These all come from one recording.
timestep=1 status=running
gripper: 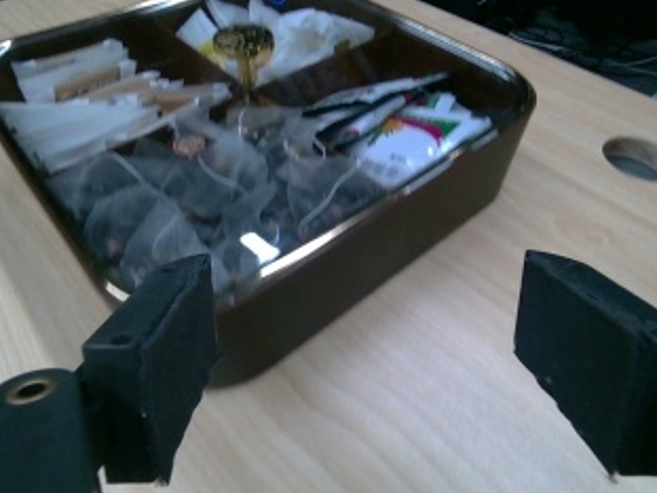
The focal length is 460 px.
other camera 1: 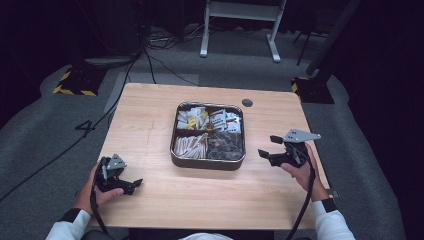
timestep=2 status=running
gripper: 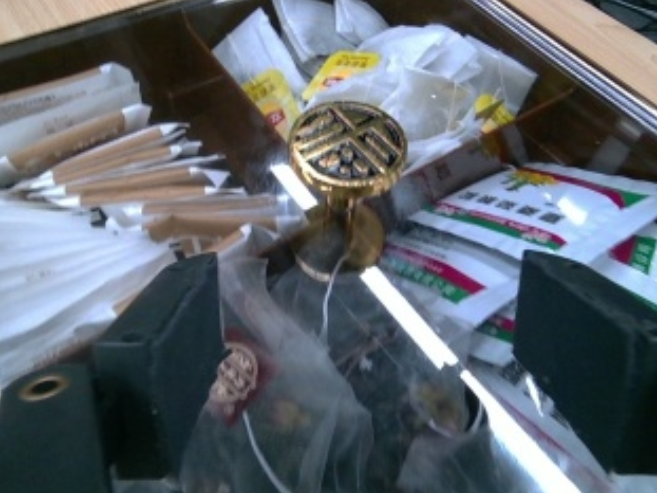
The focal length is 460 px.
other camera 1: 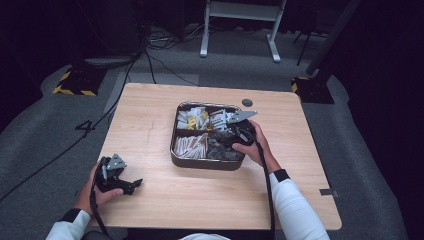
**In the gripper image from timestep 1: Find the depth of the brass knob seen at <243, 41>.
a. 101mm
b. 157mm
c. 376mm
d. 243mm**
d

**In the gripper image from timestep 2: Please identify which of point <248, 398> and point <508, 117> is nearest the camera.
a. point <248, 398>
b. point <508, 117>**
a

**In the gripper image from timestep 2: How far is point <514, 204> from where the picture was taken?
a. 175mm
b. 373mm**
a

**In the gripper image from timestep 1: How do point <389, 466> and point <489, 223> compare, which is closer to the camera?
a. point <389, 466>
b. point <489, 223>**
a

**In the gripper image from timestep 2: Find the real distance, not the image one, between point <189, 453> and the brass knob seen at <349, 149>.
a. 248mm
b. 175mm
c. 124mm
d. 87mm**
d

